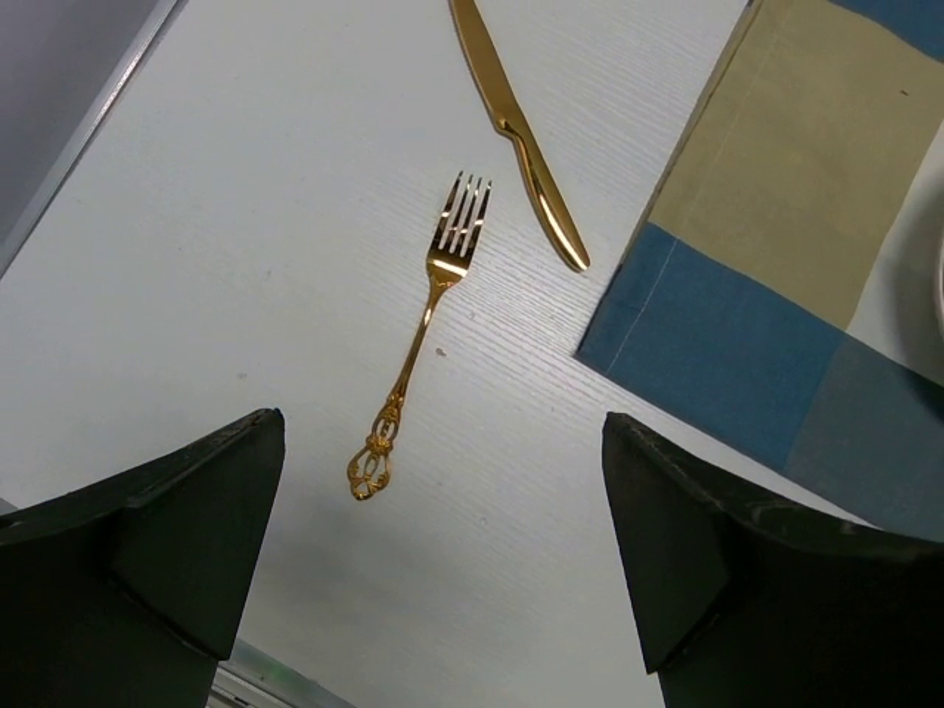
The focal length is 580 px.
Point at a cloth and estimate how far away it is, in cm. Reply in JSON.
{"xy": [764, 310], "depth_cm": 36.4}
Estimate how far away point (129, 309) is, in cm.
34.9
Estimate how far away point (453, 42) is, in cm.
36.8
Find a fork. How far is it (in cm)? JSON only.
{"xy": [450, 254], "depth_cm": 35.8}
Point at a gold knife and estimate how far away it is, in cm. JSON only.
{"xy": [496, 92], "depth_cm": 36.4}
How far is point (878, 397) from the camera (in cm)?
36.4
